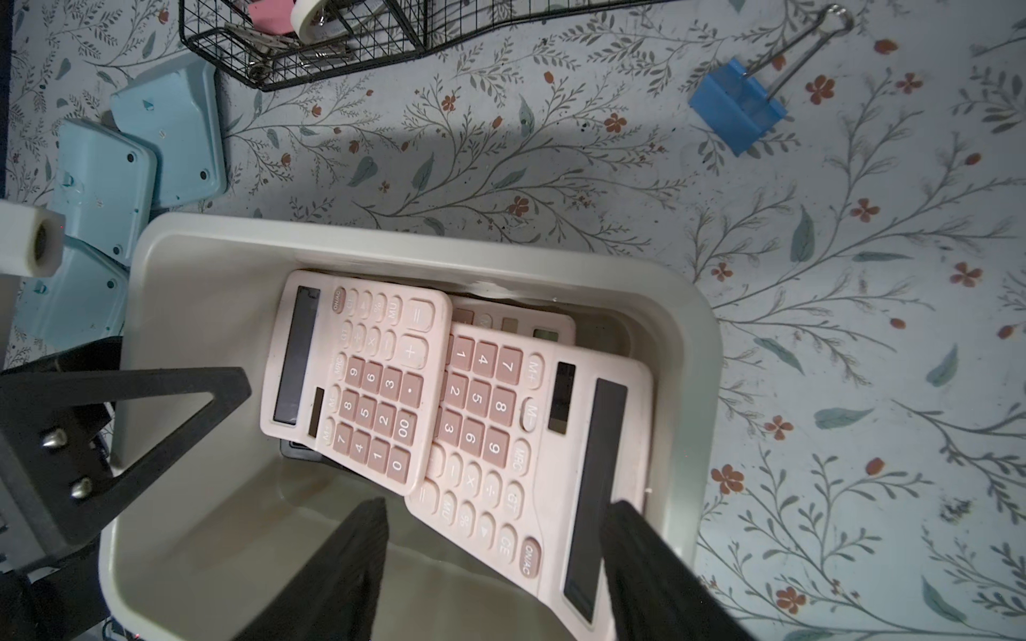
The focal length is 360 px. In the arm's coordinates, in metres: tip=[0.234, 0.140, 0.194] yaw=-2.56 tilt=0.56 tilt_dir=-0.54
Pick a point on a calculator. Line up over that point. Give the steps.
Calculator: pixel (543, 423)
Going straight down, the gripper lands at: (544, 429)
Offset right in the image ≈ -0.001 m
Offset up in the image ≈ 0.003 m
Image right, in the arm's axes = (cos(yaw), sin(yaw)) = (cos(-2.56), sin(-2.56)) = (-0.836, -0.549)
Image up, in the arm's axes = (-sin(yaw), cos(yaw)) = (0.549, -0.836)
Move = offset right * image right + offset up * image up = -0.001 * (-0.836, -0.549) + 0.003 * (0.549, -0.836) = (0.002, -0.002) m
New position = tip + move = (0.234, 0.140) + (0.002, -0.002) = (0.236, 0.138) m
Distance to move = sqrt(0.002^2 + (-0.002)^2) = 0.003 m
Lined up before the move (within 0.02 m)? 0.003 < 0.02, so yes
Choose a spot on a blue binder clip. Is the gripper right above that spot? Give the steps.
Blue binder clip: pixel (743, 110)
Going straight down, the gripper lands at: (544, 429)
Offset right in the image ≈ 0.117 m
Offset up in the image ≈ 0.178 m
Image right, in the arm's axes = (cos(yaw), sin(yaw)) = (cos(-2.56), sin(-2.56)) = (-0.836, -0.549)
Image up, in the arm's axes = (-sin(yaw), cos(yaw)) = (0.549, -0.836)
Move = offset right * image right + offset up * image up = 0.117 * (-0.836, -0.549) + 0.178 * (0.549, -0.836) = (0.000, -0.213) m
New position = tip + move = (0.234, 0.140) + (0.000, -0.213) = (0.234, -0.073) m
Distance to move = sqrt(0.000^2 + (-0.213)^2) = 0.213 m
Lined up (within 0.02 m)? 0.213 >= 0.02, so no
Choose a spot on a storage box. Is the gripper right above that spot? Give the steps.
Storage box: pixel (204, 548)
Going straight down, the gripper lands at: (544, 429)
Offset right in the image ≈ -0.219 m
Offset up in the image ≈ -0.087 m
Image right, in the arm's axes = (cos(yaw), sin(yaw)) = (cos(-2.56), sin(-2.56)) = (-0.836, -0.549)
Image up, in the arm's axes = (-sin(yaw), cos(yaw)) = (0.549, -0.836)
Move = offset right * image right + offset up * image up = -0.219 * (-0.836, -0.549) + (-0.087) * (0.549, -0.836) = (0.135, 0.193) m
New position = tip + move = (0.234, 0.140) + (0.135, 0.193) = (0.369, 0.333) m
Distance to move = sqrt(0.135^2 + 0.193^2) = 0.236 m
Lined up (within 0.02 m)? 0.236 >= 0.02, so no
